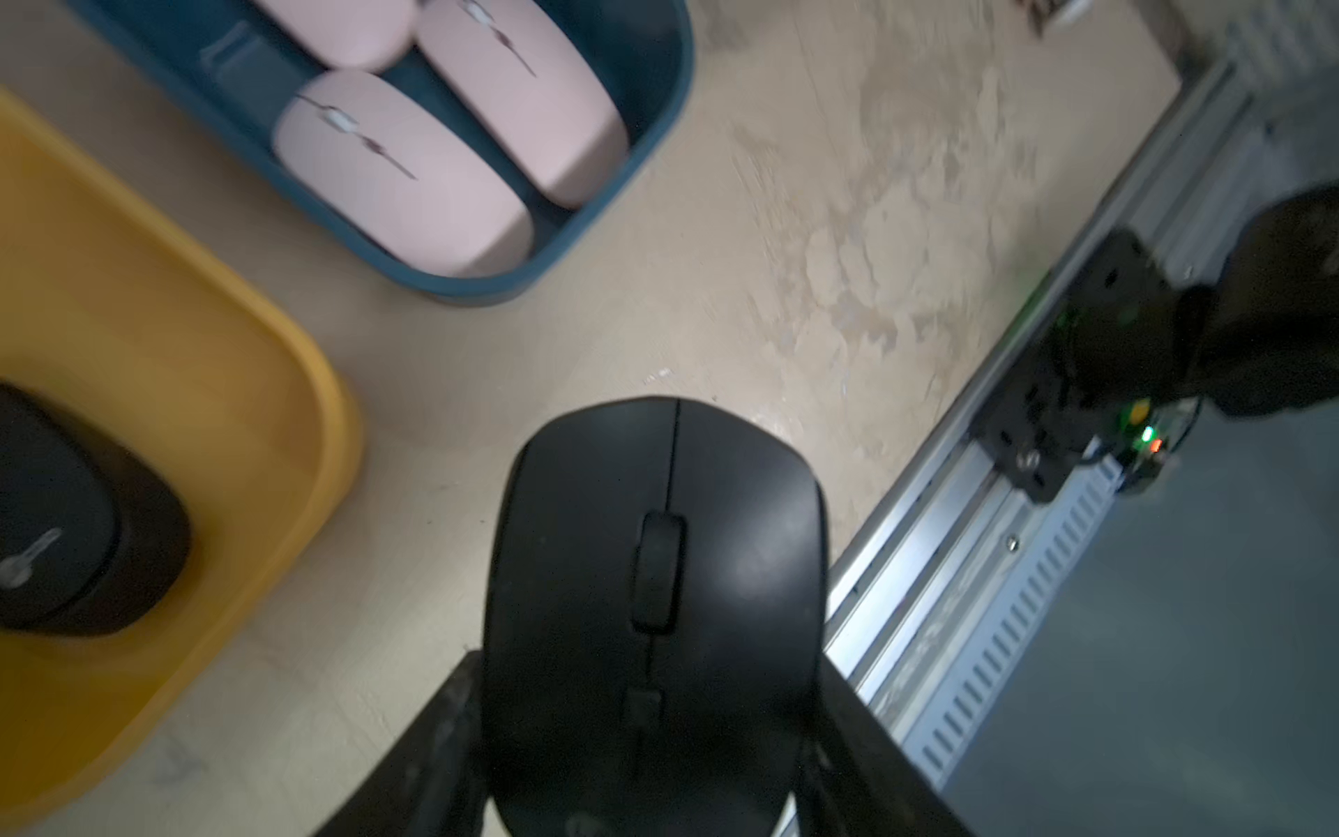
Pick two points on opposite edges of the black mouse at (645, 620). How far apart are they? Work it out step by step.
Physical span ≈ 5.6 cm
Edge pixels: (486, 611), (821, 630)
Span in pixels = √((821 - 486)² + (630 - 611)²) = 336 px
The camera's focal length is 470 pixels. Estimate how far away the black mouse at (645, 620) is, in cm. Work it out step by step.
Distance = focal length · physical span / span in pixels = 470 · 5.6 / 336 = 7.8 cm
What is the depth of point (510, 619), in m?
0.078
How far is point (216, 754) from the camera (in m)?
0.187
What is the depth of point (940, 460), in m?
0.287
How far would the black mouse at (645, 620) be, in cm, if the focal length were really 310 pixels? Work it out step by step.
Distance = focal length · physical span / span in pixels = 310 · 5.6 / 336 = 5.2 cm
